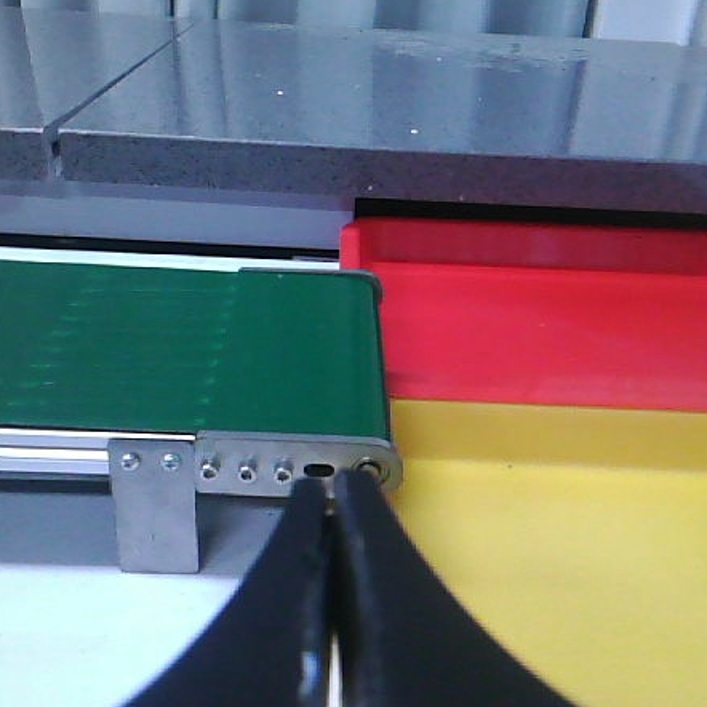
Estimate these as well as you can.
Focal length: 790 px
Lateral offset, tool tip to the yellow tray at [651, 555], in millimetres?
138 millimetres right.

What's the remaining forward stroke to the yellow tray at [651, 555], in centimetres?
19.4 centimetres.

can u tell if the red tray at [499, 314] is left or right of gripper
Right.

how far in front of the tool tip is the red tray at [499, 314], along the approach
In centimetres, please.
41.7 centimetres.

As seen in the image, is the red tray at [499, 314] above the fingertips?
Yes.

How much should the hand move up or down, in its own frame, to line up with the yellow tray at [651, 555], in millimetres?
149 millimetres down.

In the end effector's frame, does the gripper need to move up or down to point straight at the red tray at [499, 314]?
Down.

